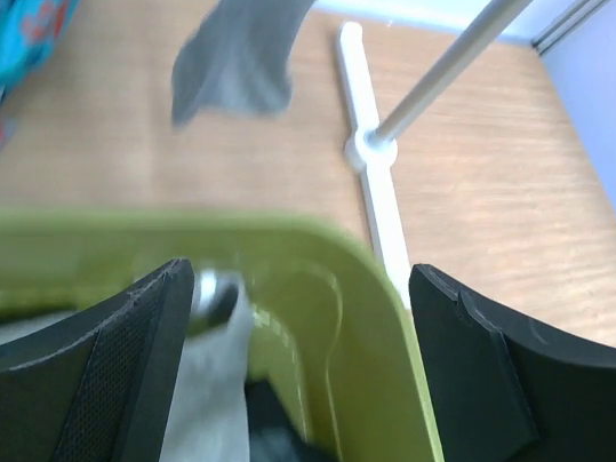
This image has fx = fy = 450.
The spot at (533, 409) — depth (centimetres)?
about 7.1cm
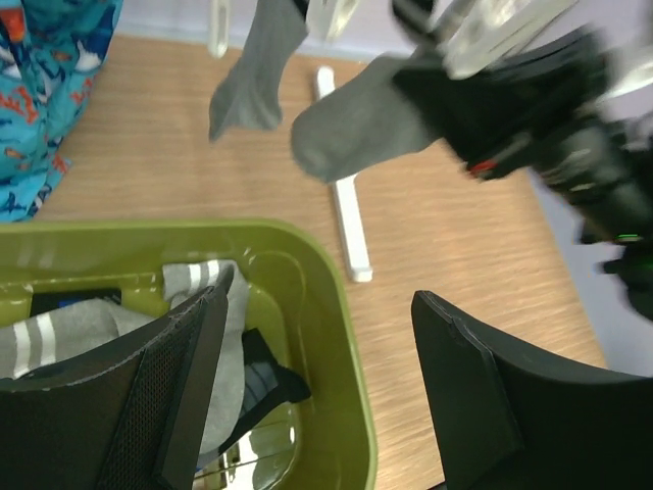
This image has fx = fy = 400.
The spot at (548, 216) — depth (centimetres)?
about 81.4cm
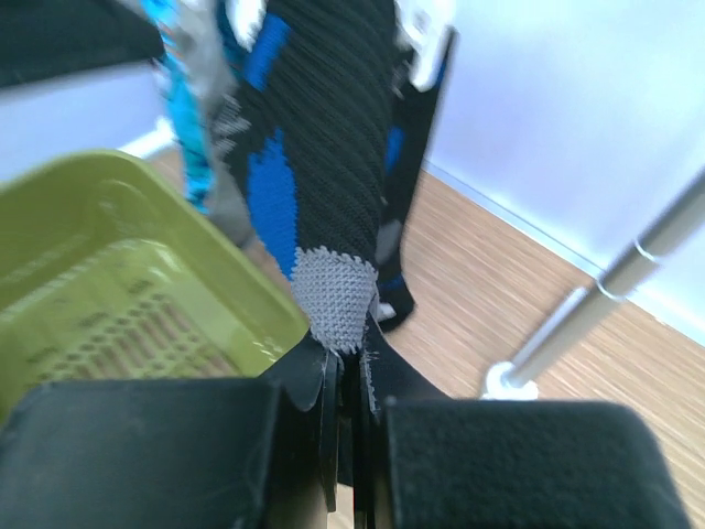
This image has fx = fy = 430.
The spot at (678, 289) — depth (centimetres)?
about 58.2cm
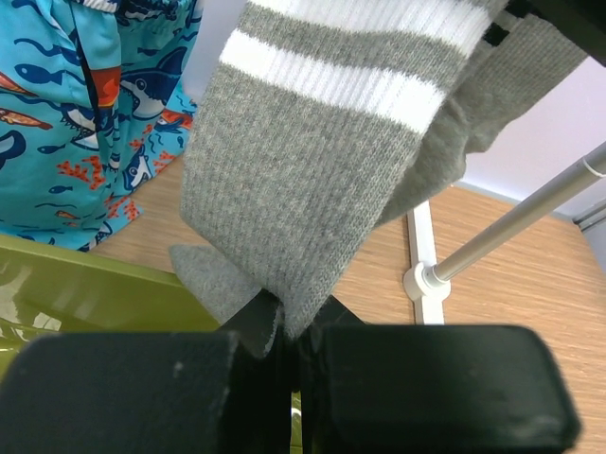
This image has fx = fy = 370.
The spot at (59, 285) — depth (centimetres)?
about 21.5cm
